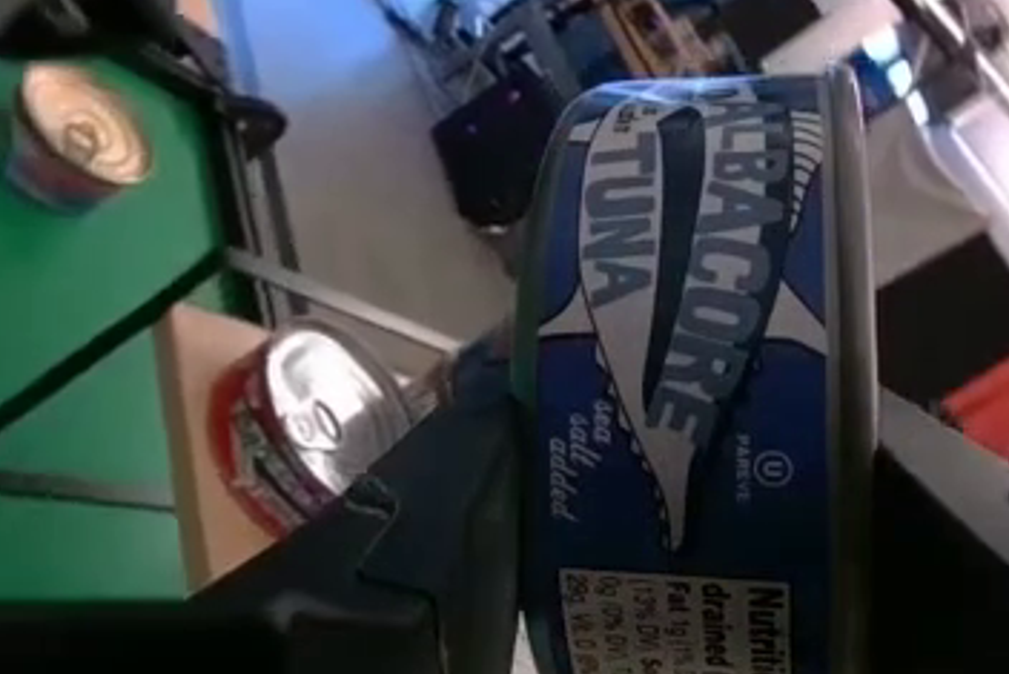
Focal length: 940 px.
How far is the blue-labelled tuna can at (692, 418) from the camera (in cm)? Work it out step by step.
Real size ≈ 3.2 cm
Edge pixels: (525, 418), (872, 418)
Size in pixels = 872 − 525 = 347 px
Distance from the camera = focal length × real size ÷ size in pixels = 940 × 3.2 ÷ 347 = 8.7 cm
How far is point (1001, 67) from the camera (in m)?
4.491
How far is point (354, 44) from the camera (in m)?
3.461
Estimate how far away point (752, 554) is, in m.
0.082
